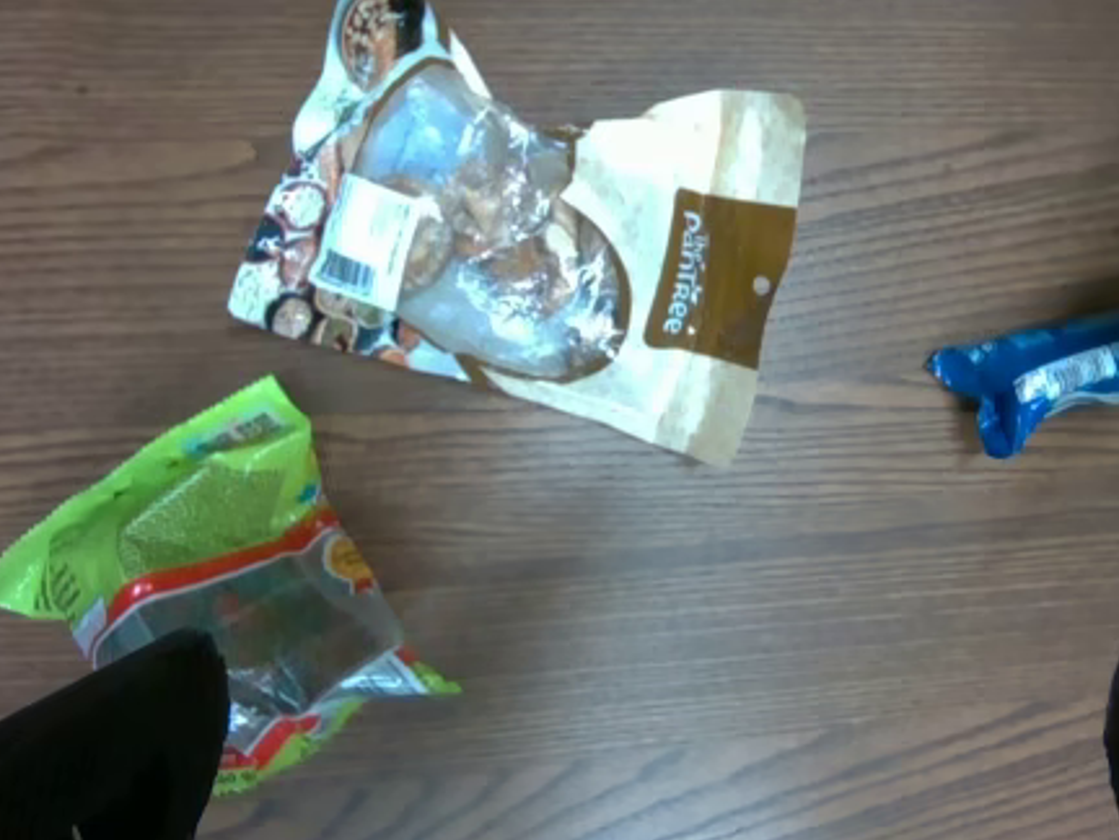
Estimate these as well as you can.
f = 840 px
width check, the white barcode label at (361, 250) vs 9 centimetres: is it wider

nope

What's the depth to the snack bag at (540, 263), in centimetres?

35.5

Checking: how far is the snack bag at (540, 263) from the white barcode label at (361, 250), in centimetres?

7.2

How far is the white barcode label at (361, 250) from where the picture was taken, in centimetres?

34.1

